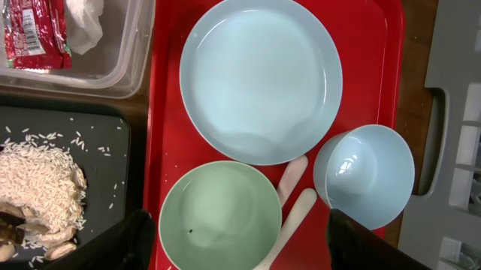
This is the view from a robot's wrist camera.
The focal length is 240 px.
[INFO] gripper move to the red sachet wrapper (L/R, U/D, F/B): 16.3 centimetres to the left, then 4.9 centimetres up, then 13.4 centimetres forward
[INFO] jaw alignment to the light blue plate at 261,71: 2.4 centimetres to the right, then 1.5 centimetres up
